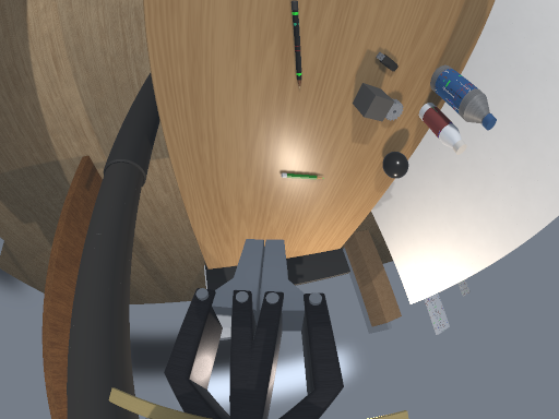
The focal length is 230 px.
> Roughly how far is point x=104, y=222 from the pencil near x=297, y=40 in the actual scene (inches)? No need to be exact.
14
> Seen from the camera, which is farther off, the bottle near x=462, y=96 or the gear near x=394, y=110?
gear
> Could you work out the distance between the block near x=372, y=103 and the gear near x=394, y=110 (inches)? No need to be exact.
4
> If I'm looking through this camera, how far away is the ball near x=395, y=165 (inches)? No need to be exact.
18
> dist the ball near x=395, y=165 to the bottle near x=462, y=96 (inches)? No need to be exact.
9
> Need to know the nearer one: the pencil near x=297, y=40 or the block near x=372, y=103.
pencil
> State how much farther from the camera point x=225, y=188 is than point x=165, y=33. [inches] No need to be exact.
11
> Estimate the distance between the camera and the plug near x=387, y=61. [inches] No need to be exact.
11
